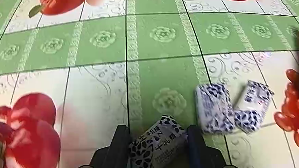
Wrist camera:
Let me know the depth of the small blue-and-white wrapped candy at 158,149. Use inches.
4.3

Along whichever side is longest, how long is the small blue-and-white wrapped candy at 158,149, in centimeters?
3.5

